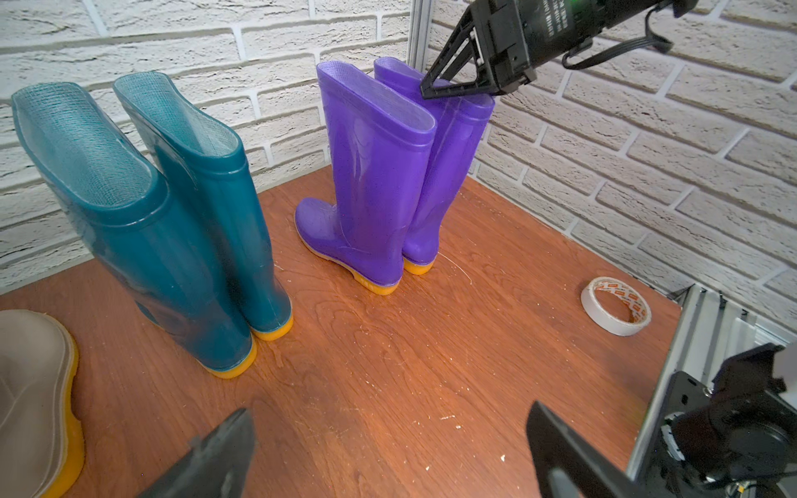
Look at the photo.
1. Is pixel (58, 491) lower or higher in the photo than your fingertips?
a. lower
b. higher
a
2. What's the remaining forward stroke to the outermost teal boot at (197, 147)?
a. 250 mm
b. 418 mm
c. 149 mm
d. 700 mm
c
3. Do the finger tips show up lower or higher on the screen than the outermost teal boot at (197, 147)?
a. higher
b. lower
b
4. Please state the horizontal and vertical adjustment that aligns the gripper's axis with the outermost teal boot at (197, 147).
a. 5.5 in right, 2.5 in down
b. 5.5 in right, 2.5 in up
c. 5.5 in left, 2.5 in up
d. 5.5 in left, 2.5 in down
c
